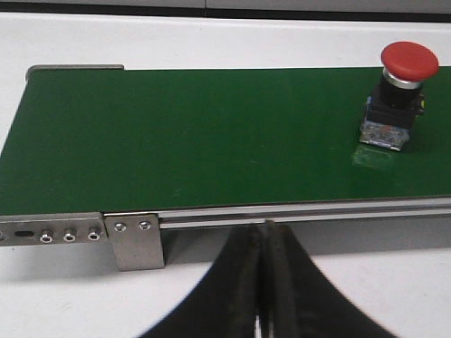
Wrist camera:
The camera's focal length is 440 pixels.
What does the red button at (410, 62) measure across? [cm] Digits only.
3.6
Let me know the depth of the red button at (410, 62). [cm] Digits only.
29.1
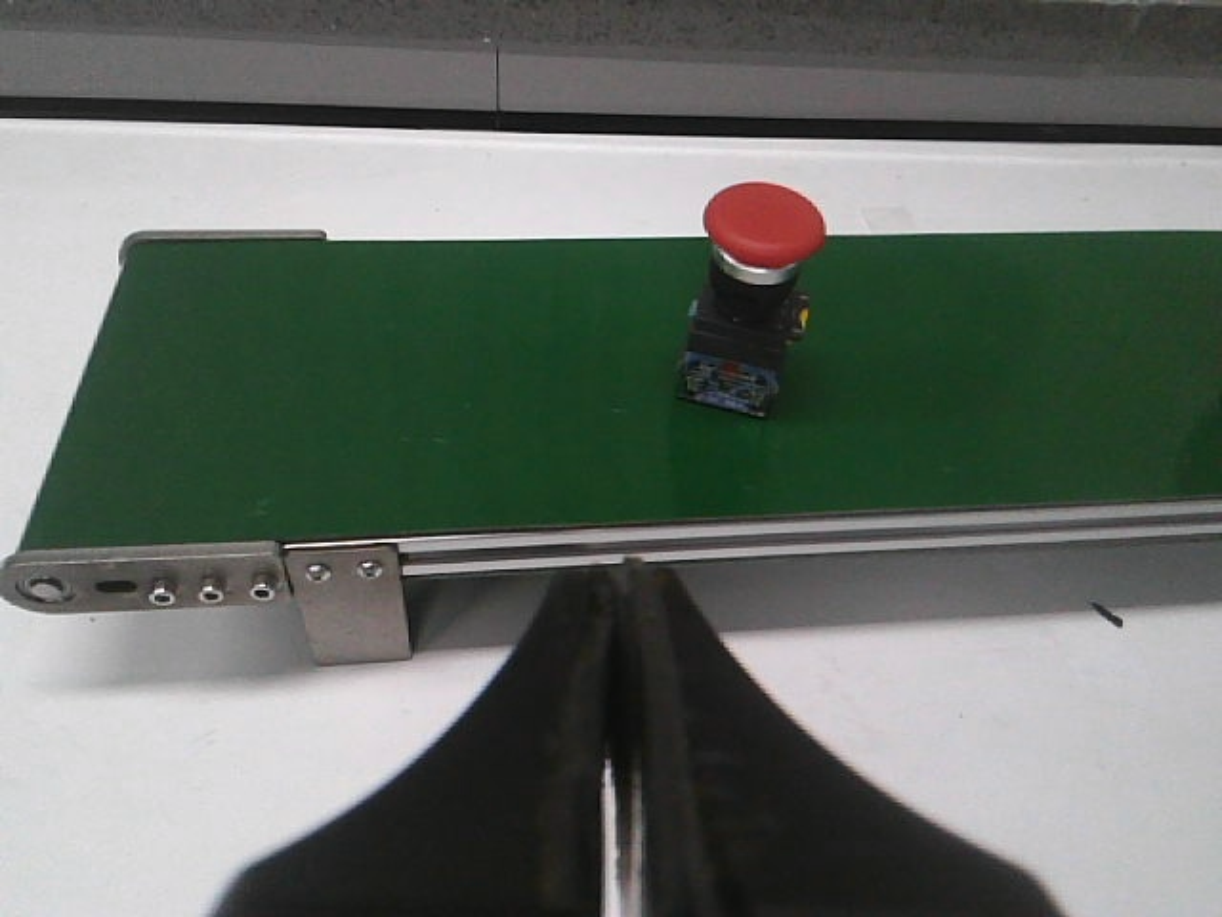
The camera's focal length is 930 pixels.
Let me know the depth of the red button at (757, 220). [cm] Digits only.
28.0
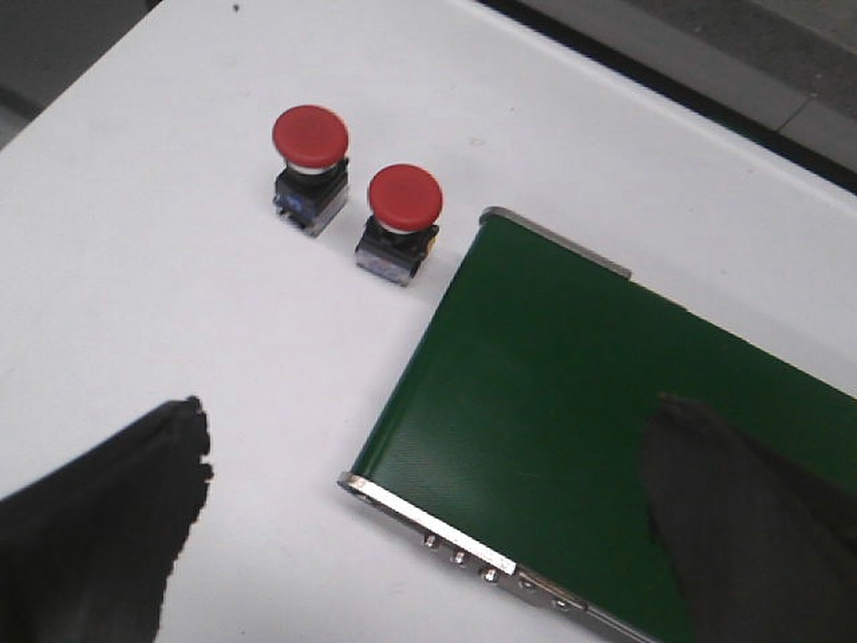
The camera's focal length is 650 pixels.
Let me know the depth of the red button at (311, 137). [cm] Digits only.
33.2
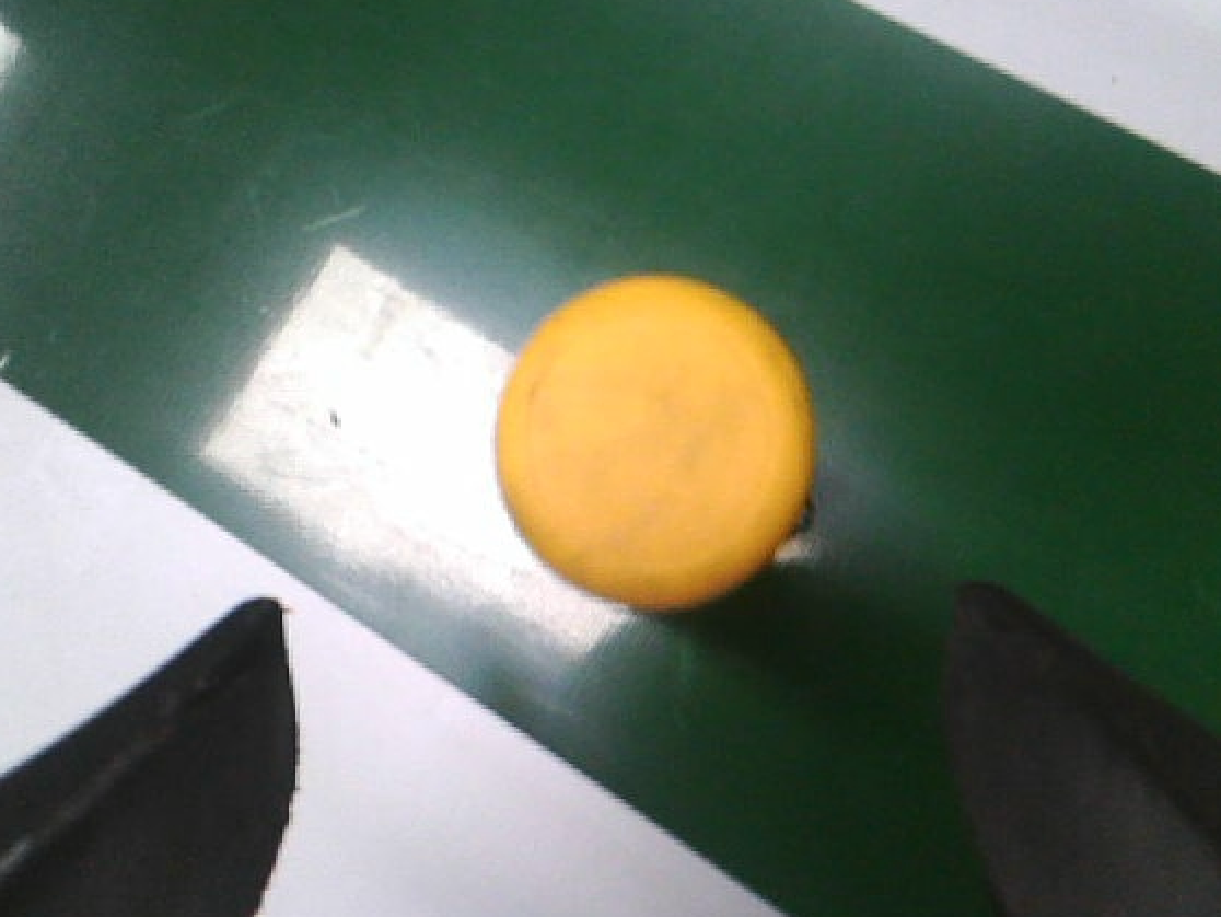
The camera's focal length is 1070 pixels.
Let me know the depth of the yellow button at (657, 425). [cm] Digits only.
11.6
